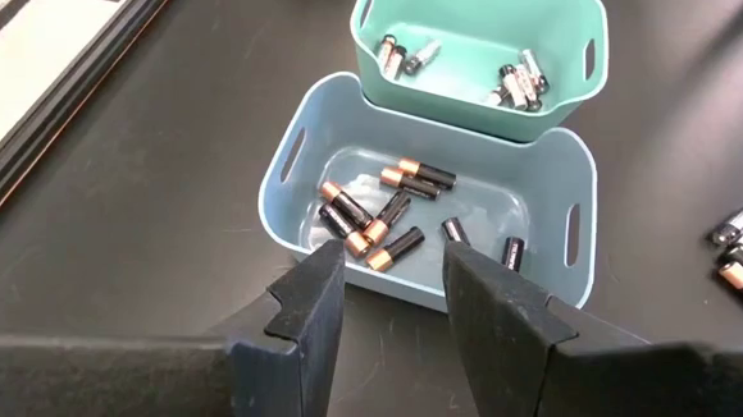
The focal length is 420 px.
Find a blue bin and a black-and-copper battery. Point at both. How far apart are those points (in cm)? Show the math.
Blue bin: at (525, 180), depth ≈ 32.7 cm
Black-and-copper battery: at (377, 230), depth ≈ 30.9 cm
Gap across the image ≈ 12.4 cm
Depth gap = 32.7 − 30.9 = 1.8 cm
Distance = √(gap across the image² + depth gap²) = √(12.4² + 1.8²) = 12.5 cm
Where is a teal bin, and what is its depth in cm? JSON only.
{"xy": [500, 9], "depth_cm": 40.1}
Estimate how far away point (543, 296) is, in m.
0.074
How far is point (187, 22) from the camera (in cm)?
43.3
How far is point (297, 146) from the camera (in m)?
0.344
